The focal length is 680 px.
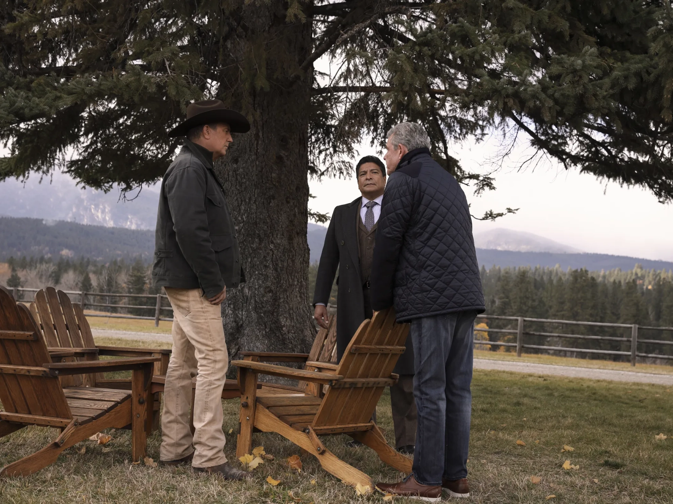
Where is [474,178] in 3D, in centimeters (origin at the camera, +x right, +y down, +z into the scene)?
(190, -102, 938)

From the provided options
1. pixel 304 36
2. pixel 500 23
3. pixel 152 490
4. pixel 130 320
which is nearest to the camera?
pixel 152 490

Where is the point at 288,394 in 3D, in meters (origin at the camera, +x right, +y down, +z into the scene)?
(-0.35, 1.02, 4.87)

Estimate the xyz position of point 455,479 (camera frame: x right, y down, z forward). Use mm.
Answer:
(658, 1255, 3760)

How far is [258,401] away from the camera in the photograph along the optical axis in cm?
431

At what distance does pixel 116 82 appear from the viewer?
600 centimetres

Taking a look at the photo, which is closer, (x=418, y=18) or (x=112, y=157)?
(x=418, y=18)

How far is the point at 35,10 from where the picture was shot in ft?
23.0

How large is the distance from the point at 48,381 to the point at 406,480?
2028 millimetres

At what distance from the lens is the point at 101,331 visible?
1827 cm

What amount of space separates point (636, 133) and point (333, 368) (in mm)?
4311

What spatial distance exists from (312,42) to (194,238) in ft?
15.2

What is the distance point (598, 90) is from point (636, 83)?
42 cm

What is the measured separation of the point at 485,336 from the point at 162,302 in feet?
131

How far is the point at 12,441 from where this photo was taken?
4.48m

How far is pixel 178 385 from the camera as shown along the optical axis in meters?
4.13

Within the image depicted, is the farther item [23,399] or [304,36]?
[304,36]

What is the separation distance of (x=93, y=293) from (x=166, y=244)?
2087cm

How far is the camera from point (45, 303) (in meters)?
4.89

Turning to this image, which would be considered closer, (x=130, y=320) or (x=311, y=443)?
(x=311, y=443)

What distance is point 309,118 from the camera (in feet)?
26.1

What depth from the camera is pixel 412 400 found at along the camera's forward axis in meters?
4.90

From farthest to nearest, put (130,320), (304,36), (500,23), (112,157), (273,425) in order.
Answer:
(130,320) → (112,157) → (304,36) → (500,23) → (273,425)
